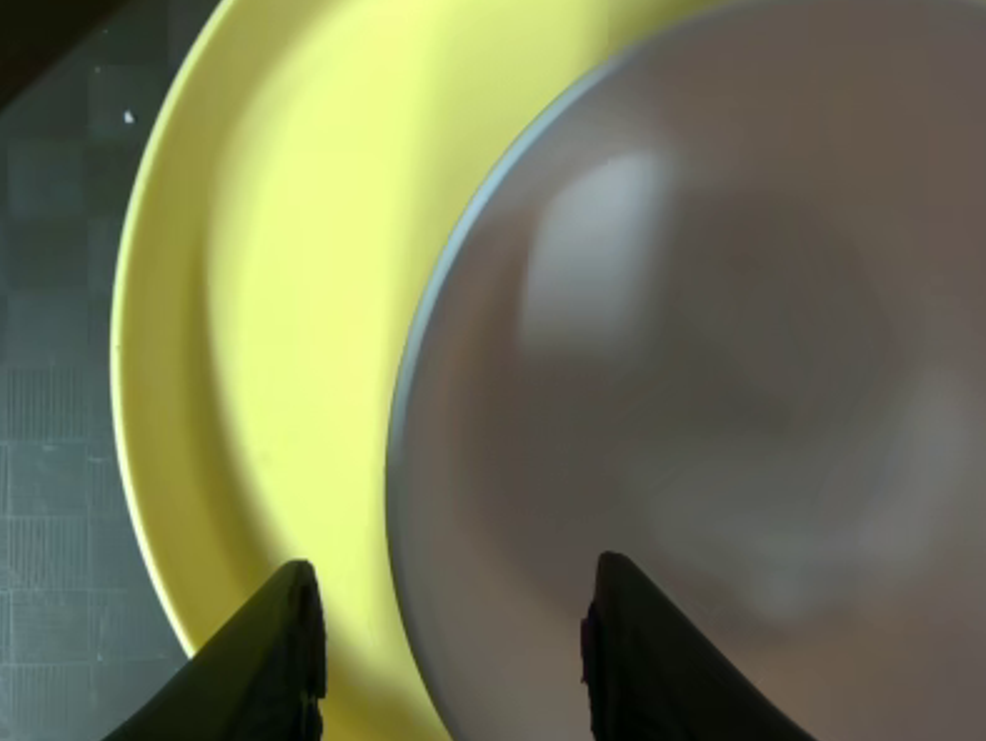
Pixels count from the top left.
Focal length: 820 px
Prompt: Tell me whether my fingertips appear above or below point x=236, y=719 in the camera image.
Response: above

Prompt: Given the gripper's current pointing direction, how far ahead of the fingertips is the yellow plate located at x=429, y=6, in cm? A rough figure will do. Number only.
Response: 7

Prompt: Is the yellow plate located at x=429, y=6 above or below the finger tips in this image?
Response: above

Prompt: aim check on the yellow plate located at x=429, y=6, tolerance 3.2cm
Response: no

